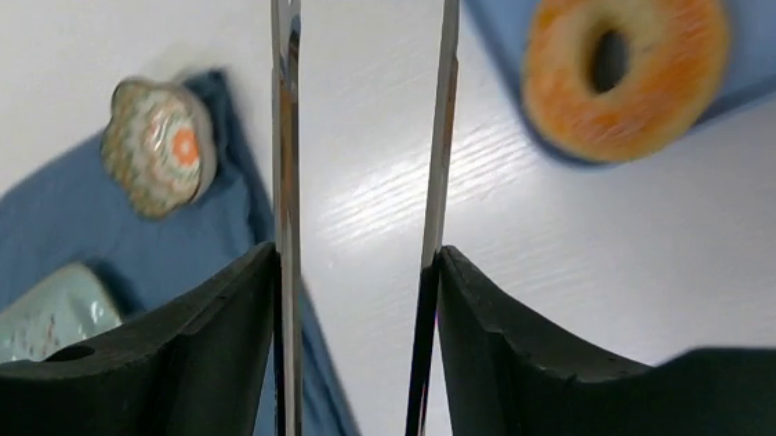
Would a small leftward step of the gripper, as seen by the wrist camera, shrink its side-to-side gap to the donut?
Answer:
No
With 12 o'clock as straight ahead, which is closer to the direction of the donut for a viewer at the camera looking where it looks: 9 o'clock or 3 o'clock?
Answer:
3 o'clock
